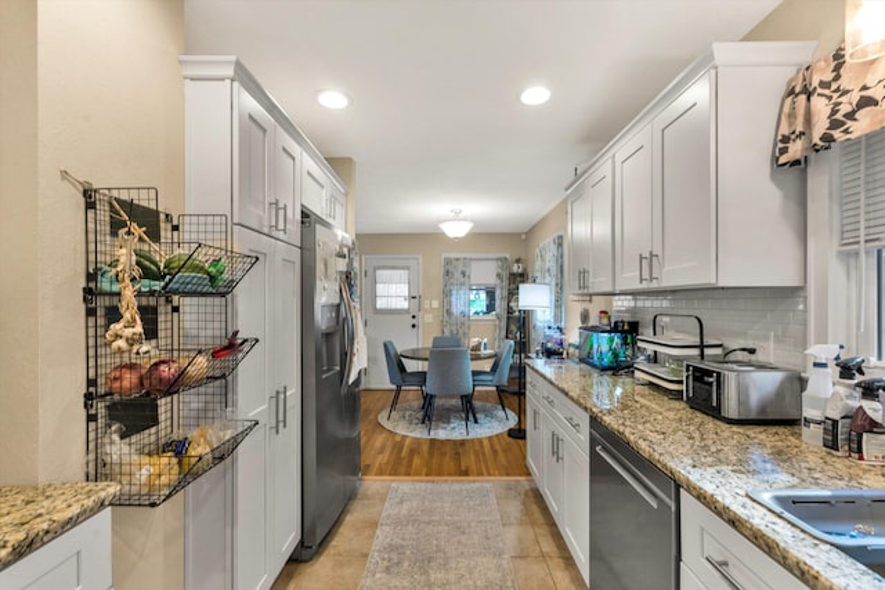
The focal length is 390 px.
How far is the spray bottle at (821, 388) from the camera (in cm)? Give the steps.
Endpoints: (825, 343), (804, 441)
Physical size ≈ 30.8 cm
Apparent size = √((825 − 804)² + (441 − 343)²) = 100 px
Depth = focal length × physical size / apparent size = 390 × 30.8 / 100 = 120.1 cm
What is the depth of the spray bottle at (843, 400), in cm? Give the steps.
Endpoints: (851, 357), (835, 452)
Physical size ≈ 28.1 cm
Apparent size = √((851 − 835)² + (452 − 357)²) = 96 px
Depth = focal length × physical size / apparent size = 390 × 28.1 / 96 = 114.2 cm
